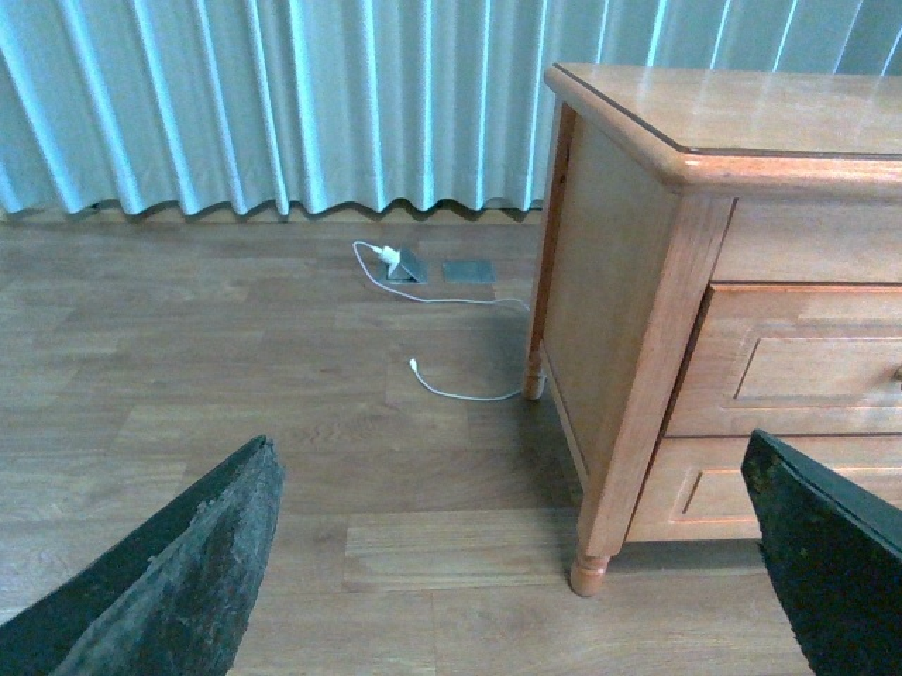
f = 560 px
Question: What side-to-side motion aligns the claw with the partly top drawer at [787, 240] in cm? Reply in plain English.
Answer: 23 cm to the right, approximately.

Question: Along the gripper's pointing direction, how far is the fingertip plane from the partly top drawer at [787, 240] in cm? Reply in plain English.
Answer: That'd be 29 cm.

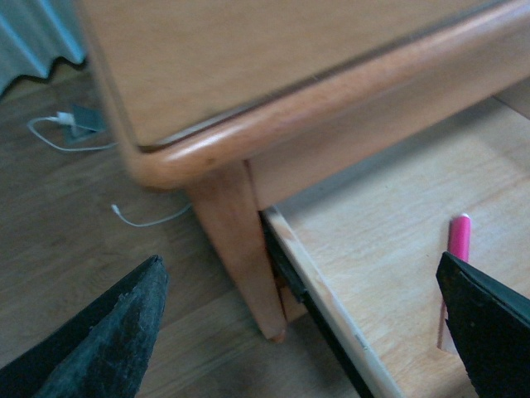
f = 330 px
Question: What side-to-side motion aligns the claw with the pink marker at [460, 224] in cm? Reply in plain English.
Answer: 18 cm to the right, approximately.

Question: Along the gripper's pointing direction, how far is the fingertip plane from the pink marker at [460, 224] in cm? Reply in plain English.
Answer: That'd be 19 cm.

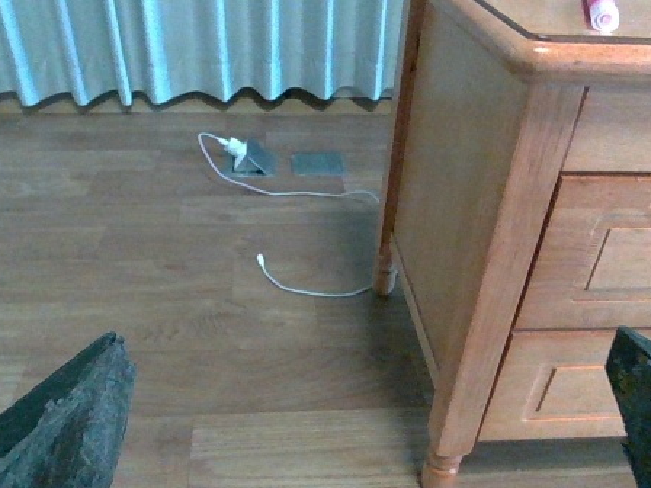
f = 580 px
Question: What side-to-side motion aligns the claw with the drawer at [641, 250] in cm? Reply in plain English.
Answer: 25 cm to the right, approximately.

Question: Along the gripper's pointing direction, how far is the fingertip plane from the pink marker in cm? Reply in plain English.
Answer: That'd be 32 cm.

